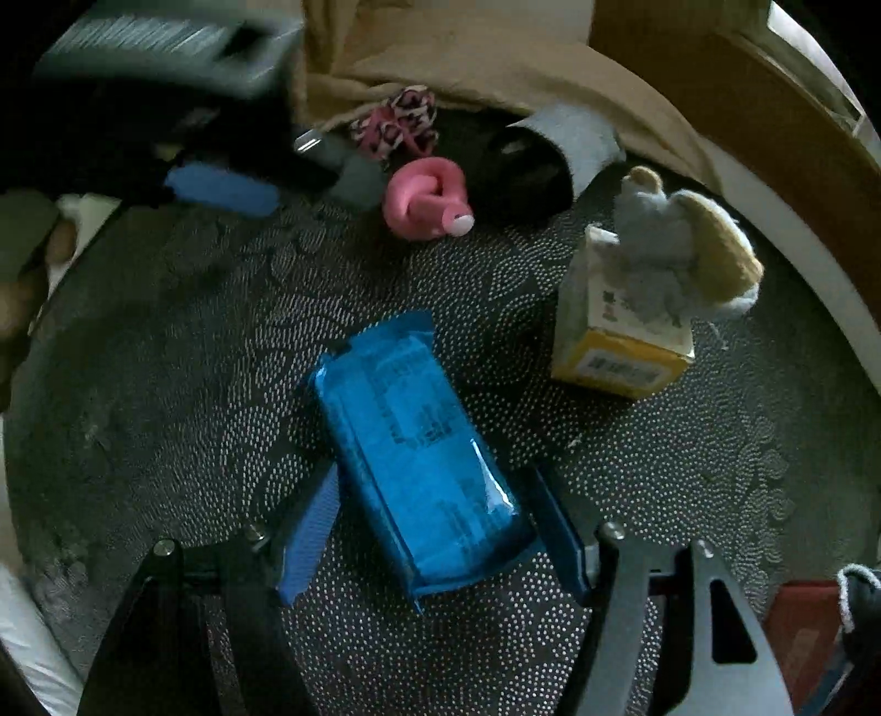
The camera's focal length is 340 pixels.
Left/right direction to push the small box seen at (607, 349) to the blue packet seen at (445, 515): left.
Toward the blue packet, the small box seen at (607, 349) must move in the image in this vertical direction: down.
